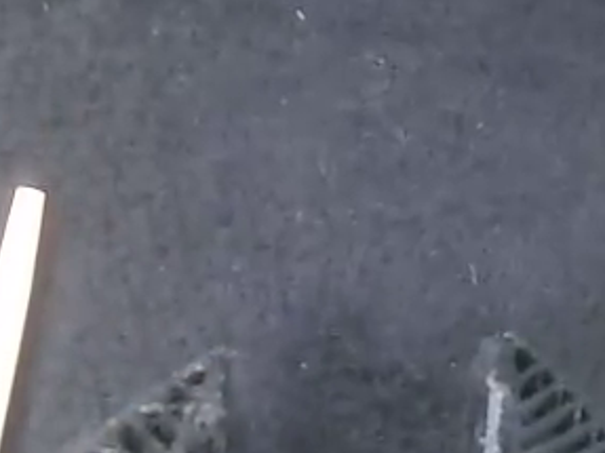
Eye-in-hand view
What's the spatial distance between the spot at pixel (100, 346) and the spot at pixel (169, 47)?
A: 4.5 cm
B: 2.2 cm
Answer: A
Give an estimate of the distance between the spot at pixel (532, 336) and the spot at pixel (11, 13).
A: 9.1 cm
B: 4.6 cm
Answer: A
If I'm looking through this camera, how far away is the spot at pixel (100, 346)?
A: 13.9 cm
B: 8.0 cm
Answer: A
